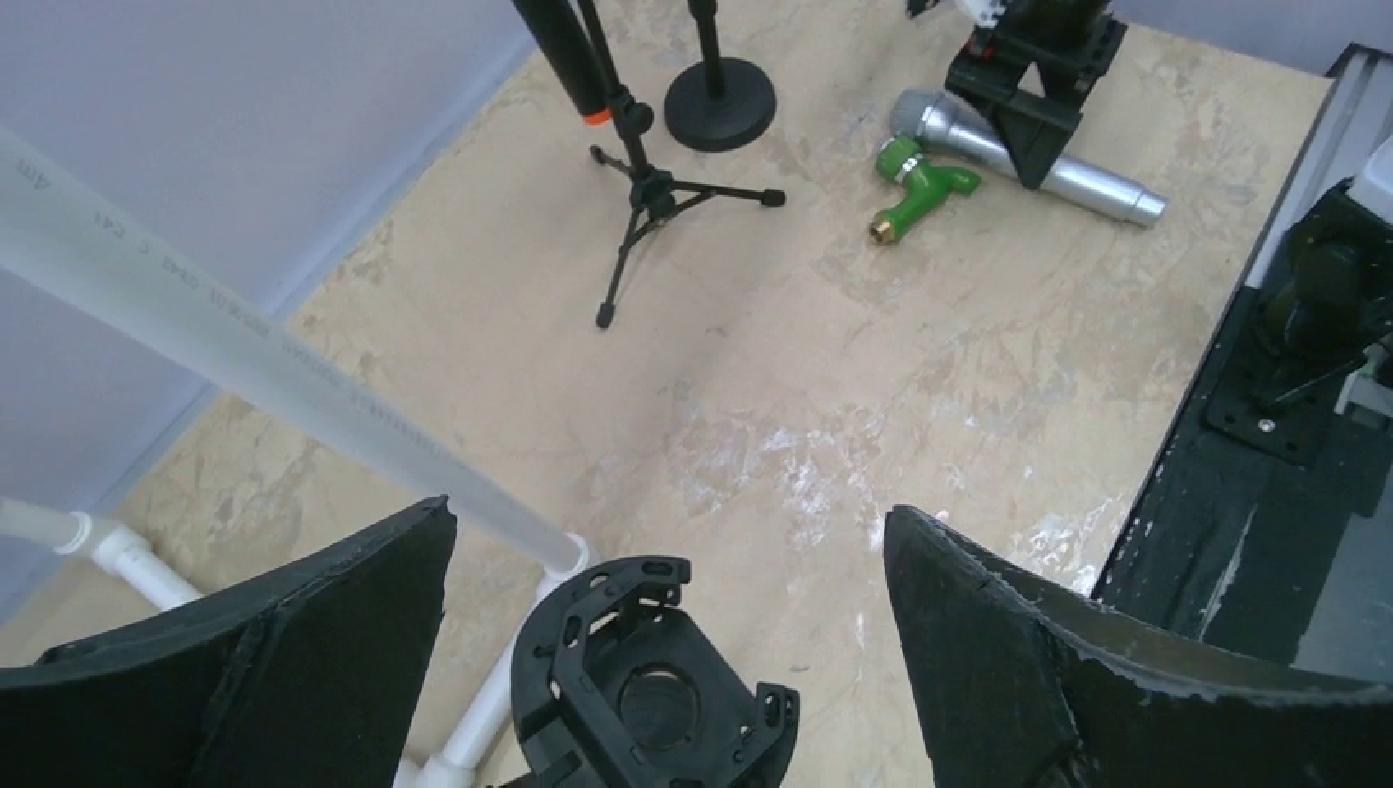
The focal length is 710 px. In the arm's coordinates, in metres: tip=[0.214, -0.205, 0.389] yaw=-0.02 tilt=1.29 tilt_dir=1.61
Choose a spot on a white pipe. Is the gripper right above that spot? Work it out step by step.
White pipe: pixel (79, 250)
Going straight down, the gripper lands at: (788, 665)
Gap right in the picture ≈ -0.134 m
Gap up in the picture ≈ 0.058 m
Picture right, in the arm's axes = (cos(yaw), sin(yaw)) = (cos(-0.02), sin(-0.02)) = (1.000, -0.020)
Picture up, in the arm's axes = (-sin(yaw), cos(yaw)) = (0.020, 1.000)
Move = gap right * picture right + gap up * picture up = -0.134 * (1.000, -0.020) + 0.058 * (0.020, 1.000) = (-0.133, 0.061) m
New position = tip + move = (0.214, -0.205) + (-0.133, 0.061) = (0.081, -0.144) m
Distance to move = sqrt((-0.133)^2 + 0.061^2) = 0.146 m
Lined up (within 0.02 m)? 0.146 >= 0.02, so no
